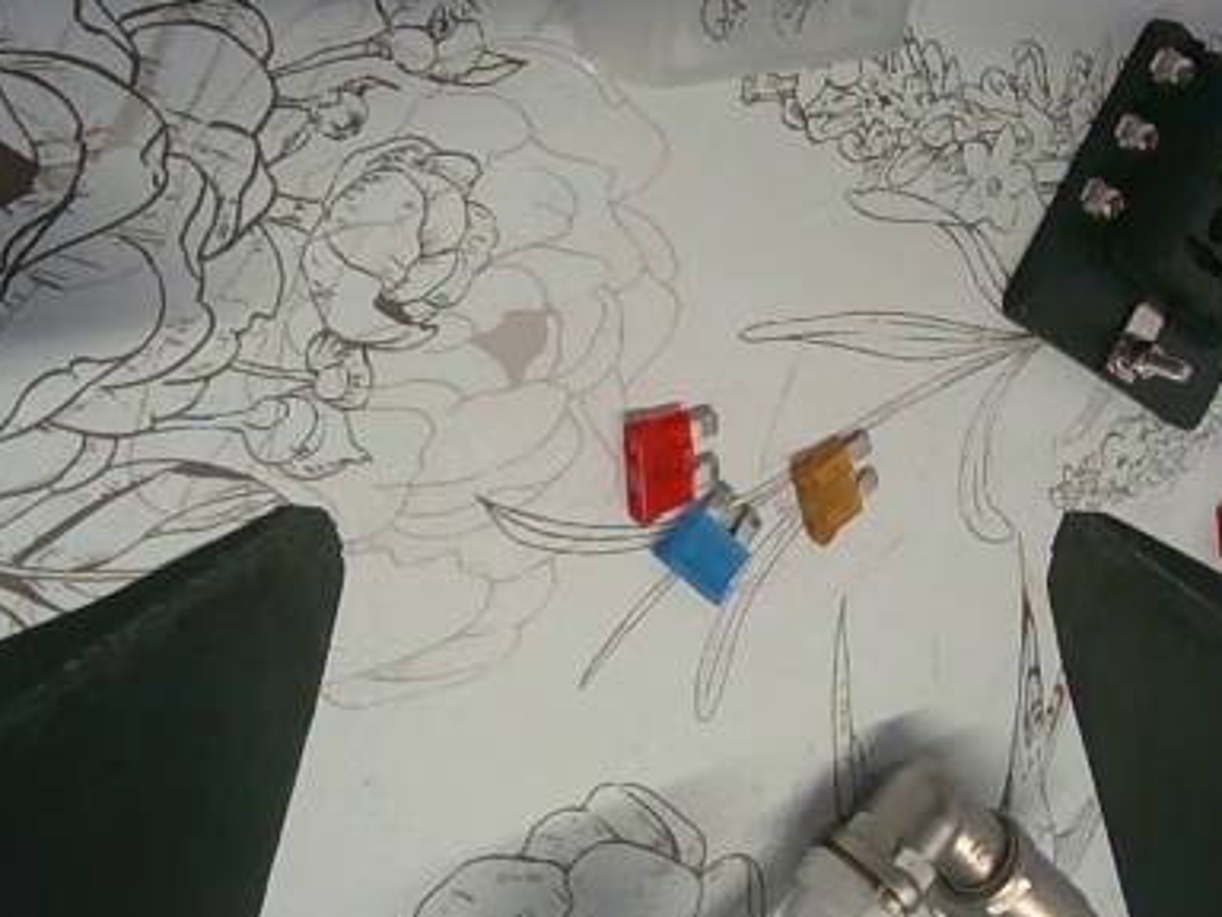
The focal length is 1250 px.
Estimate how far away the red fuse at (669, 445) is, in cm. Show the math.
Actual size: about 1.9 cm
Opposite edges: (667, 408), (673, 509)
Apparent size = sqrt((673 - 667)^2 + (509 - 408)^2) = 101 px
Depth = focal length * actual size / apparent size = 1250 * 1.9 / 101 = 23.5 cm
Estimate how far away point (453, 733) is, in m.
0.223
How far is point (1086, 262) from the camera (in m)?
0.268
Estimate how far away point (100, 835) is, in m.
0.094
